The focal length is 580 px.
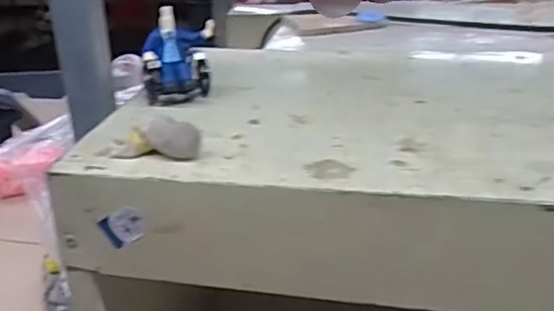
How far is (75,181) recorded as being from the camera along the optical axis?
320 mm

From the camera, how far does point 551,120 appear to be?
370 millimetres

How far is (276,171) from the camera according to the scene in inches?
12.37

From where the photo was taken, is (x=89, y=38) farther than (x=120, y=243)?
Yes

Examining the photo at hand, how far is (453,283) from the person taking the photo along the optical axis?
0.959ft

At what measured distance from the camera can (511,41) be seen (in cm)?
57.3

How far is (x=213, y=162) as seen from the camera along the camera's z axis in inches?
12.82

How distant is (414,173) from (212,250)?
11.5cm

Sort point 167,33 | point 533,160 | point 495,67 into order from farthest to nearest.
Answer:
point 495,67
point 167,33
point 533,160

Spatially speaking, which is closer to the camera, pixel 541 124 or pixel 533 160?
pixel 533 160

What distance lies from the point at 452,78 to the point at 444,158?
0.503ft

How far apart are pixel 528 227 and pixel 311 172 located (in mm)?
104

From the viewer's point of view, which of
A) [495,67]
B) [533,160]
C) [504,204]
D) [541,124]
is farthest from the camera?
[495,67]

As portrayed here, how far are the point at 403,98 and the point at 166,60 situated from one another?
0.550 feet

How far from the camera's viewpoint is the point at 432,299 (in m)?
0.296

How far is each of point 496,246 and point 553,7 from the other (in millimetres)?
533

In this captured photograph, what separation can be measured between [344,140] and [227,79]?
0.154 meters

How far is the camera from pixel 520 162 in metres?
0.316

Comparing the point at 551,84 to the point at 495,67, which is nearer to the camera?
the point at 551,84

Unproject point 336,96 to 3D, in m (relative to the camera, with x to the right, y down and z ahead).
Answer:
(0.041, -0.041, 0.425)

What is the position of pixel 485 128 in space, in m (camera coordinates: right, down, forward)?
(0.121, -0.016, 0.361)

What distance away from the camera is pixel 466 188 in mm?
294

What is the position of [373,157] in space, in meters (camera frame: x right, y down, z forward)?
(0.052, 0.001, 0.327)
